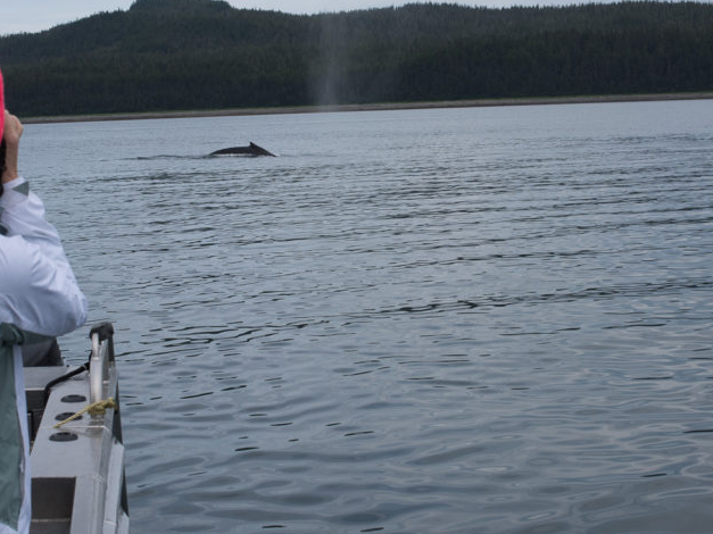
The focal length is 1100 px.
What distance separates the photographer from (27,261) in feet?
9.07

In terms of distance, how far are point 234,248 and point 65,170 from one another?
33.6m

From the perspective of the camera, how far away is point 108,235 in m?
24.2

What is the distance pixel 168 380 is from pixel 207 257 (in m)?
8.91

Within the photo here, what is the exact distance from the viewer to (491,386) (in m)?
10.2

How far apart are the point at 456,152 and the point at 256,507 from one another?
155 feet

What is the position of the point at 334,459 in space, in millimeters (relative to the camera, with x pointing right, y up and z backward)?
(-165, -1474, -8463)

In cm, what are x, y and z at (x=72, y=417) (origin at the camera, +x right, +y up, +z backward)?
(-128, -68, -499)

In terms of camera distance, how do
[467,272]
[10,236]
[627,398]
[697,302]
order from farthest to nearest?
[467,272], [697,302], [627,398], [10,236]

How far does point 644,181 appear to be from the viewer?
32.6 metres

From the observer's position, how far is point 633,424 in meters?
8.89

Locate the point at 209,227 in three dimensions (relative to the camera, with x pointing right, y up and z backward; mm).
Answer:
(-3247, 869, -24431)

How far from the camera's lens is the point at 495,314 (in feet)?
44.3

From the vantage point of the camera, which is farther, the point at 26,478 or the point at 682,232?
the point at 682,232

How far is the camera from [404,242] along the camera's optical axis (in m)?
20.6

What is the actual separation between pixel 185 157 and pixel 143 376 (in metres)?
49.9

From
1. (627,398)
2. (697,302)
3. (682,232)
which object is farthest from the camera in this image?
(682,232)

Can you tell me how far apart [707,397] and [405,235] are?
40.5 ft

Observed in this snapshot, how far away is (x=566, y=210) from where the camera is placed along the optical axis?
25125mm

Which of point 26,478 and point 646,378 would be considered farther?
point 646,378

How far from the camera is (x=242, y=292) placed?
15.9m

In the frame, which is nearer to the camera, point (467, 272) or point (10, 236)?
point (10, 236)

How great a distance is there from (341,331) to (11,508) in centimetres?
1012
